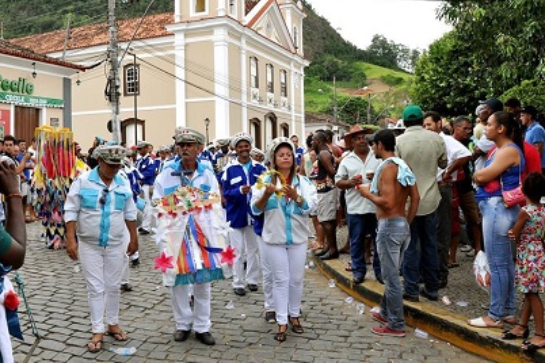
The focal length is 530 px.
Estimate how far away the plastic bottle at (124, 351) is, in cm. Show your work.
Endpoints: (110, 350), (136, 350)
True size ≈ 22.9 cm
Apparent size = 136 - 110 = 26 px
Distance = focal length · true size / apparent size = 530 · 22.9 / 26 = 466.8 cm
